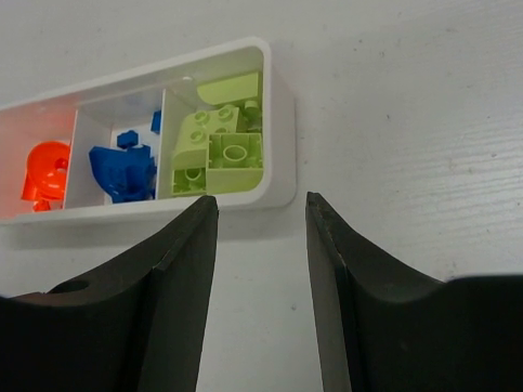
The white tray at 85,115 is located 24.0 cm from the end effector's fingertips.
